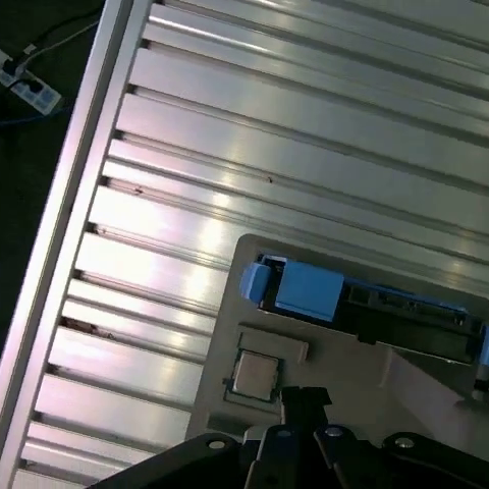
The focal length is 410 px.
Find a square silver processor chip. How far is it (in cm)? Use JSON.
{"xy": [256, 371], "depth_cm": 31.4}
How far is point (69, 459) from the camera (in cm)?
32.5
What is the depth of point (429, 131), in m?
0.34
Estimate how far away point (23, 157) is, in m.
1.13
